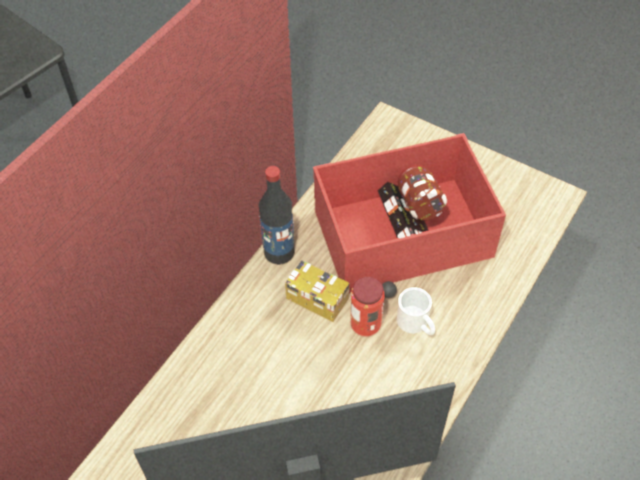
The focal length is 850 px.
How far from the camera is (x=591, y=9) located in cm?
380.8

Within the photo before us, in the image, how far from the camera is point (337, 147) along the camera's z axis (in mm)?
3341

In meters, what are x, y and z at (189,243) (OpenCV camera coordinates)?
(-0.374, 0.010, 2.448)

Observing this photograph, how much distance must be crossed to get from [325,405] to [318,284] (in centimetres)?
27.5

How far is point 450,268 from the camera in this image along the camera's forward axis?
80.71 inches

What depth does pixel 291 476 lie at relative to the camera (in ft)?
4.84

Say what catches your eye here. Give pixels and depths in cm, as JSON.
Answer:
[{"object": "box", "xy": [317, 291], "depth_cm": 193.4}, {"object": "jar", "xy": [421, 192], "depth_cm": 198.7}]

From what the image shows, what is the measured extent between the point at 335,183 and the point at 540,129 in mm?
1577

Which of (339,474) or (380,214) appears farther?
(380,214)

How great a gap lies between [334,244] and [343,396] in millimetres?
353

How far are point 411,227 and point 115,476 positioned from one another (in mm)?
863

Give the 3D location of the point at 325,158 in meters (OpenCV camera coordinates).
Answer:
(0.021, -0.315, 3.308)

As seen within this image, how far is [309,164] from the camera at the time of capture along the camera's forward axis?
3.29 meters

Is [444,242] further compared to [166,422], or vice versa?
[444,242]

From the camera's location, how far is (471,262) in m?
2.06

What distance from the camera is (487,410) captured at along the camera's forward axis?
105.73 inches

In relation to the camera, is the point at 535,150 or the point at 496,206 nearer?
the point at 496,206

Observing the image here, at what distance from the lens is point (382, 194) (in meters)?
2.10
